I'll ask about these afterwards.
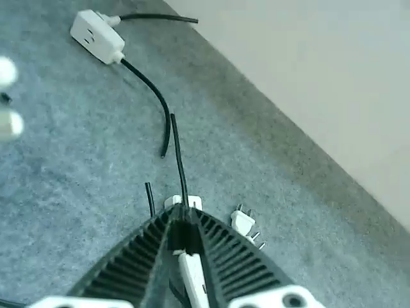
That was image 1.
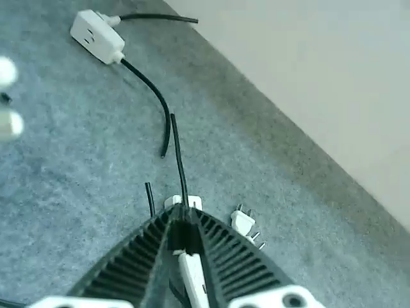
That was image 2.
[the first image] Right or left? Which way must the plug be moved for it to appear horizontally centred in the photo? right
